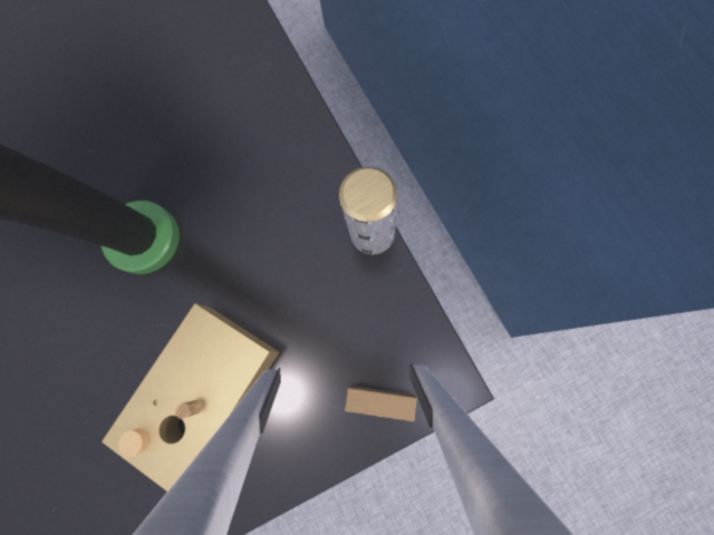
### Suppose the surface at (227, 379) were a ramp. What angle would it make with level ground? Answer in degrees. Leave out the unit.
0

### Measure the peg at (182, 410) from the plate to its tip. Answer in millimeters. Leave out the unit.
30

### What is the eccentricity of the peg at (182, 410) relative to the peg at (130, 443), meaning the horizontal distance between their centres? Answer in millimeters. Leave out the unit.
69

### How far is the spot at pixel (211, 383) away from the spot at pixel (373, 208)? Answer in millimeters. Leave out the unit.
253

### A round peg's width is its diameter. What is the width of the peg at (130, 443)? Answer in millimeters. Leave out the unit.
25

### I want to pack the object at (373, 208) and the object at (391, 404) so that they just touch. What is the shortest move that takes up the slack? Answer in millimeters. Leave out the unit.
153

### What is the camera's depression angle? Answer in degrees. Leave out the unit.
77

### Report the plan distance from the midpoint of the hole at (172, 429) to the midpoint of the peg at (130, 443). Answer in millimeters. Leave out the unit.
38

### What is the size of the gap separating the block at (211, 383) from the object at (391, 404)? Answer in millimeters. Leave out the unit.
91

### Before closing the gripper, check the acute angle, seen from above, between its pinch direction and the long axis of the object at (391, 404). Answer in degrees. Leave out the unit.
9

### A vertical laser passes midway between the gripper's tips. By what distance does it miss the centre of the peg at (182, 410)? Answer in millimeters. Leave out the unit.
190

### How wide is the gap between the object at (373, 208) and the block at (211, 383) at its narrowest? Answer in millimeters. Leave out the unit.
152

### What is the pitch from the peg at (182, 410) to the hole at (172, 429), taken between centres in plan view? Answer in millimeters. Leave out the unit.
33

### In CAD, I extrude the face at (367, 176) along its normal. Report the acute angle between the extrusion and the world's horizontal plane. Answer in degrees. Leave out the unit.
90

